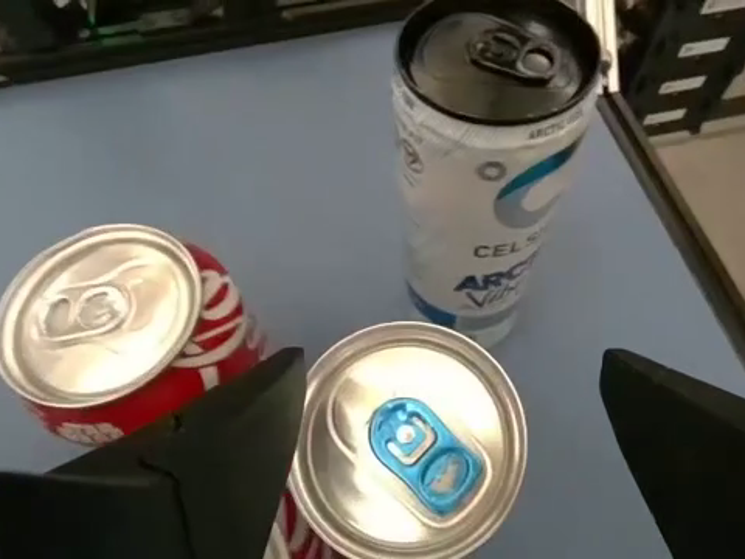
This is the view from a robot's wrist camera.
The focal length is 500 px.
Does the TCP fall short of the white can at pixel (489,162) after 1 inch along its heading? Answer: Yes.
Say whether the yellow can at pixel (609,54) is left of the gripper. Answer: I can't find the yellow can in this picture.
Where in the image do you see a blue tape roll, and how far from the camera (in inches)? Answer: I can't answer that: there isn't a blue tape roll in the photo.
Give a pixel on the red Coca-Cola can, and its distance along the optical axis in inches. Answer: (110,333), 5 inches
